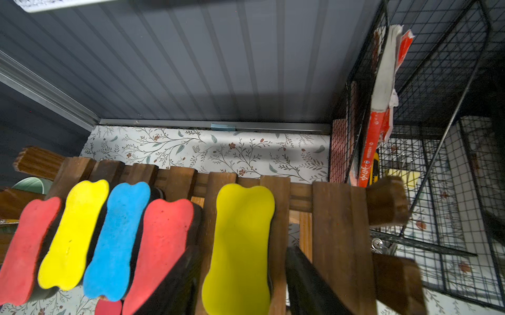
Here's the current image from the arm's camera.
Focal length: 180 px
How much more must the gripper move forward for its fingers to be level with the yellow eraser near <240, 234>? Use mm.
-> 14 mm
